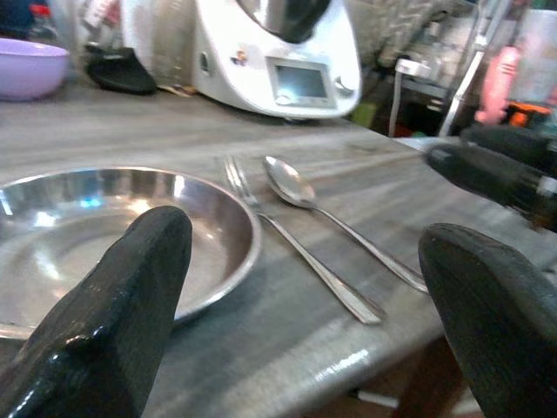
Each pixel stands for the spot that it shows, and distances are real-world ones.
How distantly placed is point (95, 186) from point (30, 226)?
0.04 metres

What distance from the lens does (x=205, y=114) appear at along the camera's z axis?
1.733ft

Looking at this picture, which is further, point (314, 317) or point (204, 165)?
point (204, 165)

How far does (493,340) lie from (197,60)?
58.8 centimetres

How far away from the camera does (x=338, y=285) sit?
21.7 cm

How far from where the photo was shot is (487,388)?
2.81 inches

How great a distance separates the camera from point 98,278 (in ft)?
0.21

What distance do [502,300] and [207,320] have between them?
0.453 ft

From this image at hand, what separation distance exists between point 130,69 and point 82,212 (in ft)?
1.33

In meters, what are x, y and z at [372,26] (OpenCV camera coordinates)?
(0.200, -0.408, 0.779)

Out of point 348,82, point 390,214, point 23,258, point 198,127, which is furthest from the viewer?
point 348,82

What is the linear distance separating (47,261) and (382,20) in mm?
807

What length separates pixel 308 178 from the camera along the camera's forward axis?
363mm

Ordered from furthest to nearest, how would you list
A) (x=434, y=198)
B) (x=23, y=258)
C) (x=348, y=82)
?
(x=348, y=82) > (x=434, y=198) > (x=23, y=258)

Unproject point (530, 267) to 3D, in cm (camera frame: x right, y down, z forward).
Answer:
(4.9, 1.2, 6.9)

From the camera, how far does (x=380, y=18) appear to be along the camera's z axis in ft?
2.52

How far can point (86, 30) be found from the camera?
1.731ft

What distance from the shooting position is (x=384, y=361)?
0.18 meters

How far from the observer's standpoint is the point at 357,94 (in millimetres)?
609

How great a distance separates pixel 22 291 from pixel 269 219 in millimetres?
156

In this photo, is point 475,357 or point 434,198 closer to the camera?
point 475,357

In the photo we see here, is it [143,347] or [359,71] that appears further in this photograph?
[359,71]

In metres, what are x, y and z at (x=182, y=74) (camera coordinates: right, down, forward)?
(-0.187, -0.253, 0.655)
